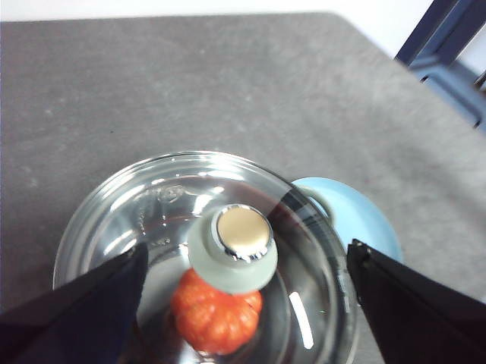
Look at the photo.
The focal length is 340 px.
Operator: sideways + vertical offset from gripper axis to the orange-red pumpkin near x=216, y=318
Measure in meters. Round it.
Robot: left by 0.03 m, down by 0.12 m
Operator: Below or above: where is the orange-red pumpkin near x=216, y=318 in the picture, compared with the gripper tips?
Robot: below
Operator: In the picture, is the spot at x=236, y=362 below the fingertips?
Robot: yes
